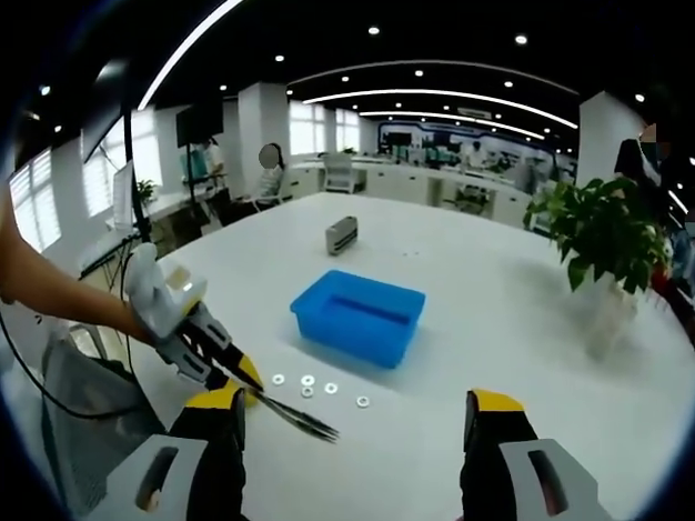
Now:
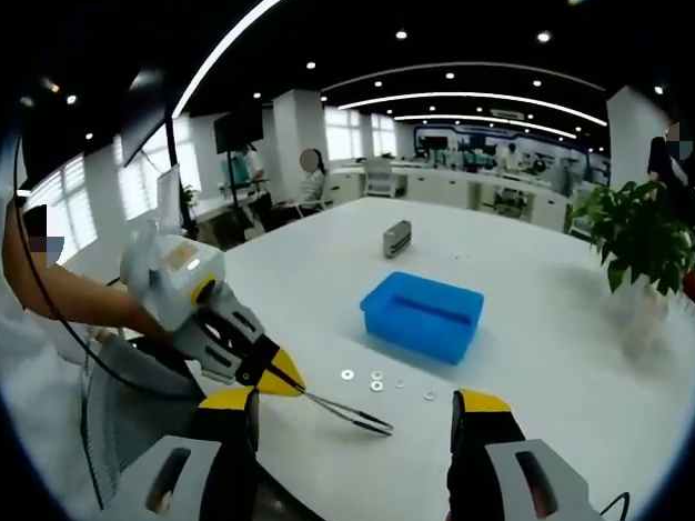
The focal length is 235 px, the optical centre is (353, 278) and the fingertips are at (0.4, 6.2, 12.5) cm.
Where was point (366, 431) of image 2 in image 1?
[313, 436]
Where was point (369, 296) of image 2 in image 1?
[300, 297]
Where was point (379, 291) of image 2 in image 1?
[312, 292]
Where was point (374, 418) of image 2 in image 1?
[319, 422]
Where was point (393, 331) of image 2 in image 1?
[327, 334]
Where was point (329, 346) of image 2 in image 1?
[261, 349]
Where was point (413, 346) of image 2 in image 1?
[347, 349]
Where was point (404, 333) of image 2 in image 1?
[336, 336]
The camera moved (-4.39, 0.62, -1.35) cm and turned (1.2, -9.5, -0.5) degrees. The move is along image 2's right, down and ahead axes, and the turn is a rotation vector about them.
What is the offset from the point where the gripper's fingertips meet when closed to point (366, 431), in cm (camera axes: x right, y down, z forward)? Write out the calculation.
Same point in image 1: (313, 436)
Lens distortion: too large to triangulate
Depth: about 22.1 cm
Right of the camera: about 1.4 cm
Down from the camera: about 16.9 cm
Offset = (right, down, depth) - fingertips = (1.4, 16.9, 22.1) - (0.4, 6.2, 12.5) = (1.0, 10.7, 9.6) cm
If I closed now, would that point be between the fingertips? no
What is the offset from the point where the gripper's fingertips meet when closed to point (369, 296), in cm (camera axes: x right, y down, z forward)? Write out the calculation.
Same point in image 1: (300, 297)
Lens distortion: small
Corrected for the turn = (300, 297) rotated by (-1.2, 9.5, 0.5) degrees = (340, 301)
Disparity in x = 340 - 369 = -29 px
Pixels from centre = 340 - 353 = -13 px
Depth = (focal length * move right - pixels from centre * move ahead) / disparity = (235 * (-4.39) - (-13) * (-1.35)) / (-29) = (-1031.65 - 17.55) / (-29) = -1049.2 / (-29) = 36.2 cm
Right of the camera = (x - centre x) * depth / focal length = (369 - 353) * 36.2 / 235 = 2.5 cm
Down from the camera = (y - centre y) * depth / focal length = (296 - 278) * 36.2 / 235 = 2.8 cm
Offset = (right, down, depth) - fingertips = (2.5, 2.8, 36.2) - (0.4, 6.2, 12.5) = (2.1, -3.4, 23.7) cm
If I closed now, would that point be between the fingertips? no
